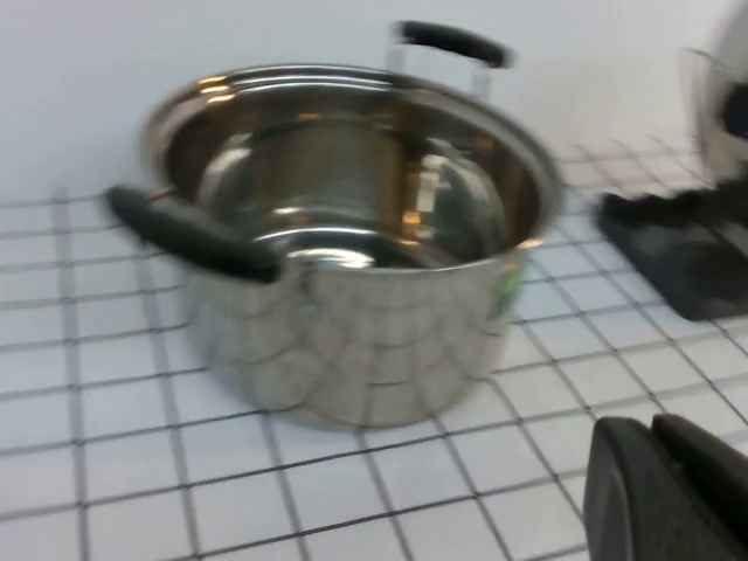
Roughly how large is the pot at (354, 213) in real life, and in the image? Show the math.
Physical size ≈ 20.7 cm
Opposite edges: (150, 166), (509, 309)
Size in pixels = √((509 - 150)² + (309 - 166)²) = 386 px
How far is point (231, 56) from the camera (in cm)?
54.8
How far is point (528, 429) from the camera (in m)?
0.421
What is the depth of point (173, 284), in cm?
49.7
